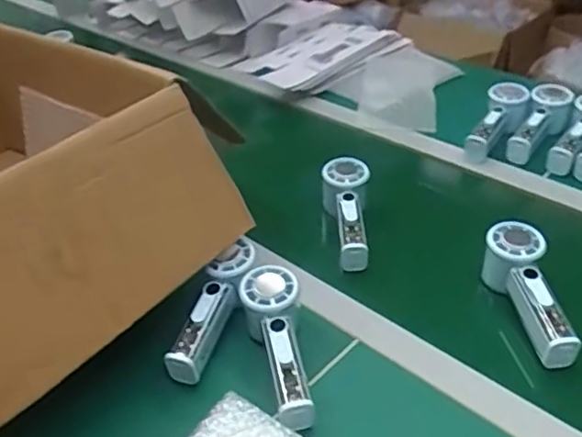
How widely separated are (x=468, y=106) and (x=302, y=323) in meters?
0.626

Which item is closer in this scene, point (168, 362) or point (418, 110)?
point (168, 362)

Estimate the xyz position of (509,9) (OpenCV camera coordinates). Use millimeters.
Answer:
(801, -768, 2166)

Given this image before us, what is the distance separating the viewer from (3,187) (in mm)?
449

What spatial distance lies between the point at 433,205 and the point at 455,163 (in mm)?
82

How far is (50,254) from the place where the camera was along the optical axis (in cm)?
49.4

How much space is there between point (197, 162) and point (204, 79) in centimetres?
57.2

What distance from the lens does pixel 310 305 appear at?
60.6 cm

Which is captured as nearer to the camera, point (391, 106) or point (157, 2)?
point (391, 106)

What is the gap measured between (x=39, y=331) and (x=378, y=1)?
7.168ft

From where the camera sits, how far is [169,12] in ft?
3.568

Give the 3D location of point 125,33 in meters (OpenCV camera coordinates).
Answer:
(-0.374, -0.417, 1.330)

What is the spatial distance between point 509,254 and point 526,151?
0.267 metres

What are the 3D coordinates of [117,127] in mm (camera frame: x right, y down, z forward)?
(-154, -81, 523)

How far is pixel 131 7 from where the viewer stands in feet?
4.042

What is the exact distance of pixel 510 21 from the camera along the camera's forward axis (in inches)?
84.71

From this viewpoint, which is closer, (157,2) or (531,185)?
(531,185)

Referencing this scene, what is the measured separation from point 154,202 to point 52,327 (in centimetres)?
15.8

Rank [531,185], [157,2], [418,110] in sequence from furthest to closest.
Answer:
[157,2] > [418,110] > [531,185]

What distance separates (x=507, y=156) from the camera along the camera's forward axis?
0.813 m

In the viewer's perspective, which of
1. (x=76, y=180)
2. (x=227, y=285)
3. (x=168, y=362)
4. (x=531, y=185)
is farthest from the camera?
(x=531, y=185)

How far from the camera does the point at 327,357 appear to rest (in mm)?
566

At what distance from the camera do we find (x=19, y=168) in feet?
1.501
